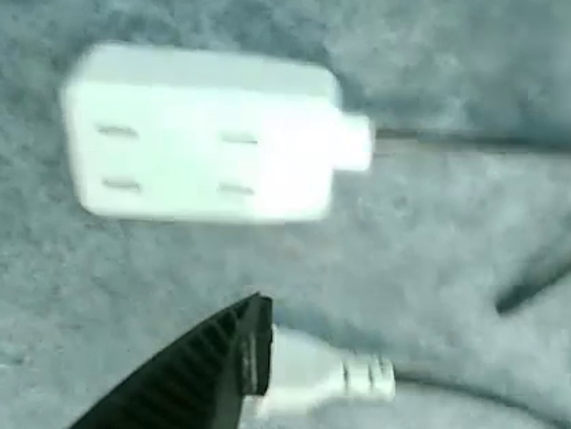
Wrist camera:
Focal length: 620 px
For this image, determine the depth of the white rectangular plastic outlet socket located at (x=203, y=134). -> Approx. 11.2 cm
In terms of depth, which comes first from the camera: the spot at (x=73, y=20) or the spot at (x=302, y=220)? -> The spot at (x=73, y=20)
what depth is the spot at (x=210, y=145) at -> Approx. 11.3 cm
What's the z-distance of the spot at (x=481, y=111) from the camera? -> Approx. 12.6 cm
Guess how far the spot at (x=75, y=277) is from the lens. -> Approx. 16.2 cm
